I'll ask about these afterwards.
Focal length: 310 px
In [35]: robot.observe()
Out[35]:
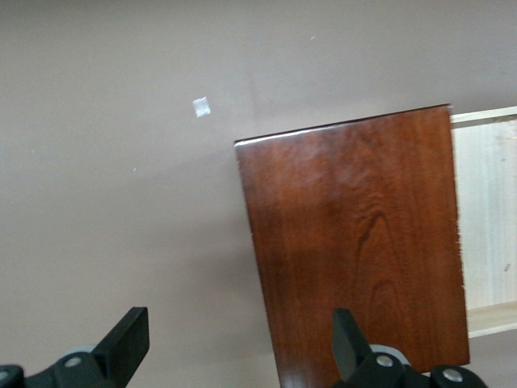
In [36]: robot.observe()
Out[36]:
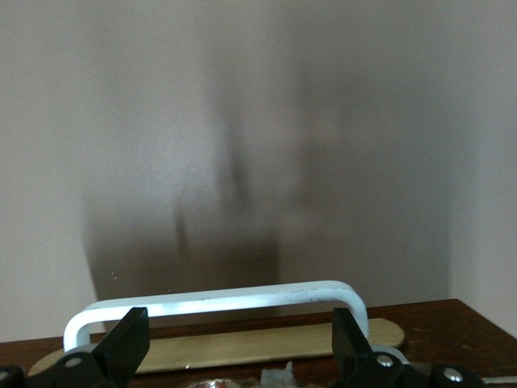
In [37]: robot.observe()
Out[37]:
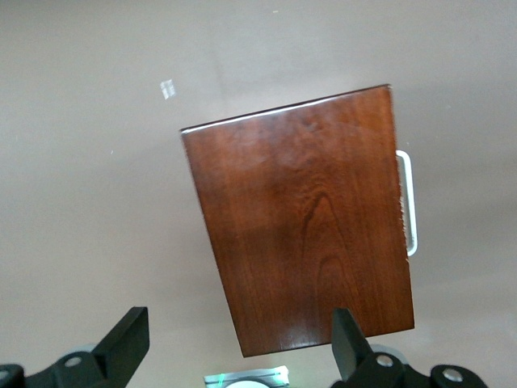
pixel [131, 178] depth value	61.5 centimeters.
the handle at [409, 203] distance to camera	61.3 centimeters.
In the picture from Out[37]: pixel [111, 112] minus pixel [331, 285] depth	14.9 centimeters.
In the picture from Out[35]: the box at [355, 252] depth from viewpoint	38.5 centimeters.
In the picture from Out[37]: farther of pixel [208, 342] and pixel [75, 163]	Pixel [208, 342].
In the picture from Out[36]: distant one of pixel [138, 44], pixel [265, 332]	Pixel [138, 44].
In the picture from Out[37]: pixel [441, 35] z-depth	53.7 centimeters.
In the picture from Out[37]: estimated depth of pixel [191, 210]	62.9 centimeters.
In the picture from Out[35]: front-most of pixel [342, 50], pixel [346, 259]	Pixel [346, 259].
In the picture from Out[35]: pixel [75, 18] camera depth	53.0 centimeters.
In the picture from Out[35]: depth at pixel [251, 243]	59.7 centimeters.
